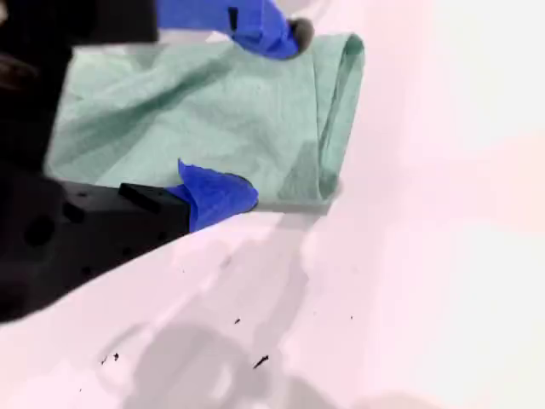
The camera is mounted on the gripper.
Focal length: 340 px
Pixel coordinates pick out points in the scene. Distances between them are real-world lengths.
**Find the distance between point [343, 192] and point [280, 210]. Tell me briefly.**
That's roughly 2.8 cm.

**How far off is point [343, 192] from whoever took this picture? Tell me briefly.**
13.7 cm, roughly.

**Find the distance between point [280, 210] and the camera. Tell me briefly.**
I'd say 14.5 cm.

